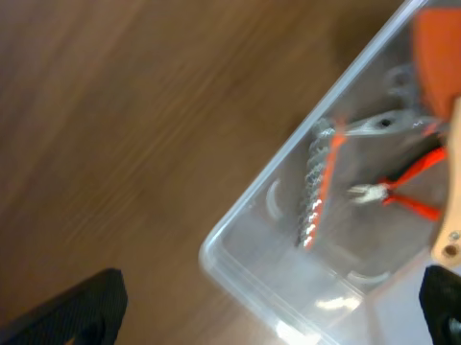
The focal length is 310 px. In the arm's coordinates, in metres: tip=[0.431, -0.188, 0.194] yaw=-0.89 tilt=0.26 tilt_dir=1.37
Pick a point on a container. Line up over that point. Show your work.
Container: pixel (330, 293)
Where the gripper would land: (311, 155)
Error right in the picture ≈ 0.025 m
Error up in the picture ≈ -0.147 m
Picture right, in the arm's axes = (cos(yaw), sin(yaw)) = (cos(-0.89), sin(-0.89)) = (0.629, -0.777)
Picture up, in the arm's axes = (-sin(yaw), cos(yaw)) = (0.777, 0.629)
Move = error right × picture right + error up × picture up = 0.025 × (0.629, -0.777) + (-0.147) × (0.777, 0.629) = (-0.098, -0.112) m
Target = tip + move = (0.431, -0.188) + (-0.098, -0.112) = (0.333, -0.300) m
Length of the move = √((-0.098)² + (-0.112)²) = 0.149 m
Lined up before moving (within 0.02 m)? 0.149 ≥ 0.02, so no
